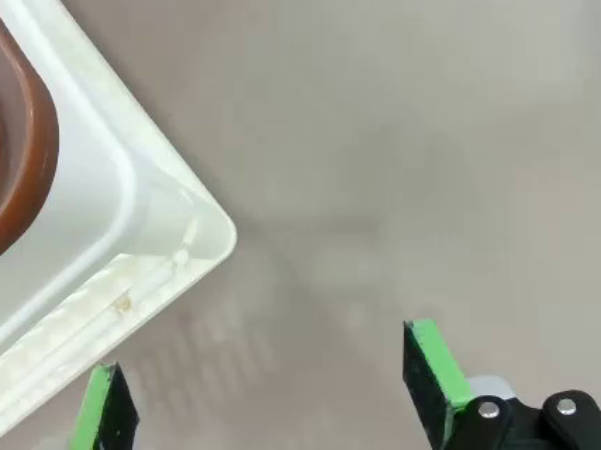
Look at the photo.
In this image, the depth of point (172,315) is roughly 0.255 metres.
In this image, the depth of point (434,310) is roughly 0.252 metres.
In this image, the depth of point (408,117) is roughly 0.263 metres.
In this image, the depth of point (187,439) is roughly 0.248 metres.
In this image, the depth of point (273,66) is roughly 0.267 metres.
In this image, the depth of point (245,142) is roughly 0.263 metres.
